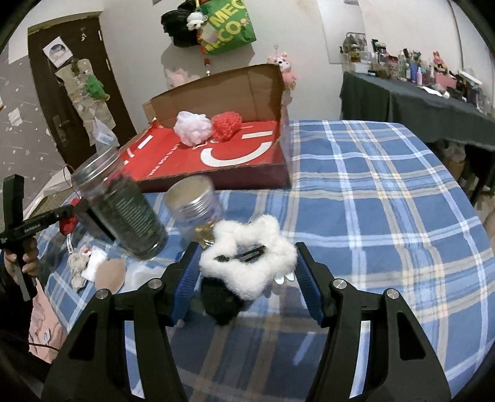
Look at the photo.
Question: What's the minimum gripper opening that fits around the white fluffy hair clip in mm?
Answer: 53

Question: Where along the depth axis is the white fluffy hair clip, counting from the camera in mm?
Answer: 98

